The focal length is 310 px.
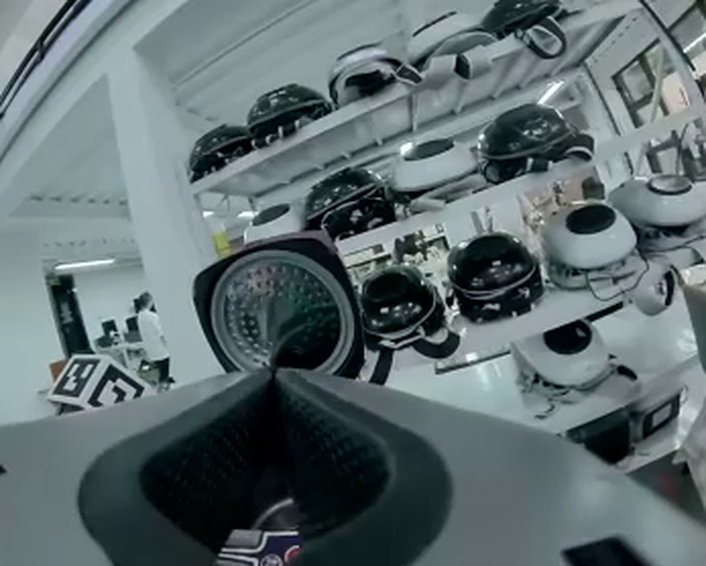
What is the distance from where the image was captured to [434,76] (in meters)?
0.811

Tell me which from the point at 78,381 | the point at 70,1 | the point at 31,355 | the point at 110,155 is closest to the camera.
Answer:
the point at 78,381

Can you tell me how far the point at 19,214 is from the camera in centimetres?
186.3

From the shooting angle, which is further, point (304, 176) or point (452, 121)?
point (304, 176)

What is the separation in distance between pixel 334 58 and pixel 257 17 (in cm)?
89.4

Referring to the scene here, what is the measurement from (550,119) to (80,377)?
1262 millimetres

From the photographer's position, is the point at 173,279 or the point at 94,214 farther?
the point at 94,214

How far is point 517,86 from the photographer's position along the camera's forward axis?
4.227ft

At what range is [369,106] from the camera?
92.4cm

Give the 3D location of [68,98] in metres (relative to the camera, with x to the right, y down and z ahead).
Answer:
(-1.578, -1.002, 1.039)

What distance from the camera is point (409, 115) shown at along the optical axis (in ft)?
4.025

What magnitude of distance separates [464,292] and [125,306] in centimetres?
678.7

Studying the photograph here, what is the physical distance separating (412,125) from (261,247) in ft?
4.008

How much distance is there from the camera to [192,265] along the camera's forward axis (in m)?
1.129

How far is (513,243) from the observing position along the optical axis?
1096mm

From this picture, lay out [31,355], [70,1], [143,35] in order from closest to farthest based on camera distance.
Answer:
[143,35] < [70,1] < [31,355]

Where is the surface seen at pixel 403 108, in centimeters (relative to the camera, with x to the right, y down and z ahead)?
(23.1, -67.7, 111.9)

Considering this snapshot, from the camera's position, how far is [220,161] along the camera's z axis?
104.7 centimetres

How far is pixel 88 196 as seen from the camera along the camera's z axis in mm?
2642

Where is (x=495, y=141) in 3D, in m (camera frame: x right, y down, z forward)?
(0.518, -0.467, 0.997)

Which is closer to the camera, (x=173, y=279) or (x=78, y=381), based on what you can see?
(x=78, y=381)

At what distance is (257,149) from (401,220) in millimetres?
578

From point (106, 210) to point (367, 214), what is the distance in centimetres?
378.2
